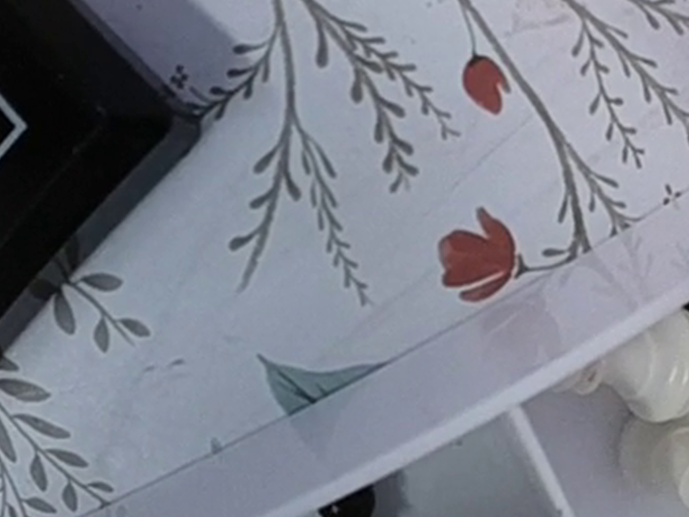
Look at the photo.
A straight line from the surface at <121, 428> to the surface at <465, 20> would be 7.7 centimetres long.
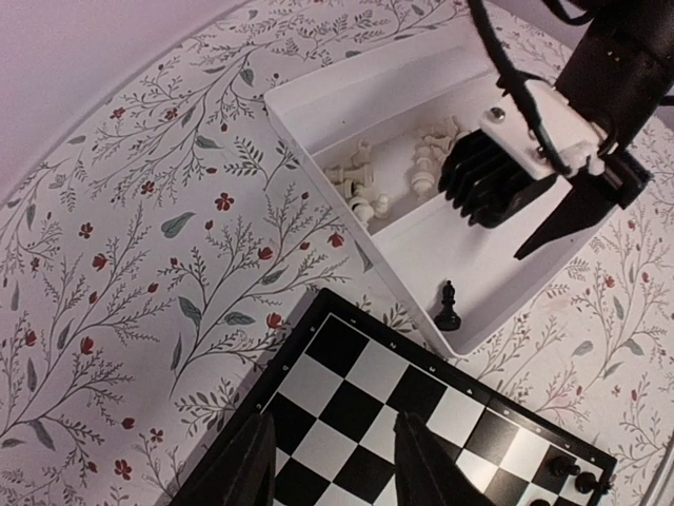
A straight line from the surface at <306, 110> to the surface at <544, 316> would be 27.3 centimetres long.
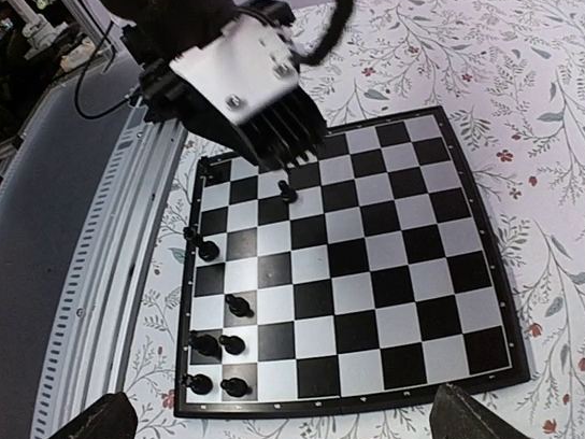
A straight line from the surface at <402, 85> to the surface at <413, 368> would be 32.2 centimetres long.
